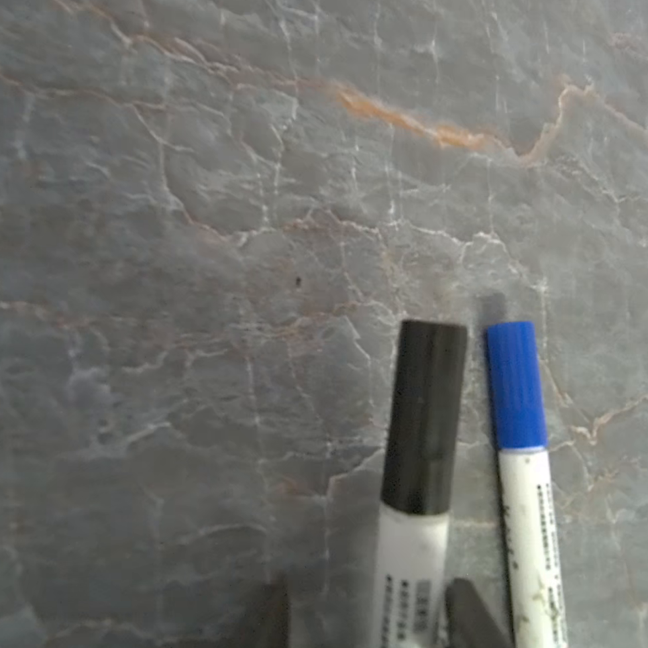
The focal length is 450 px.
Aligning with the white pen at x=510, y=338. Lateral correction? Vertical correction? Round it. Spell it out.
Right five centimetres, then up three centimetres
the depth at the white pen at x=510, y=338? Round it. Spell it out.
Thirteen centimetres
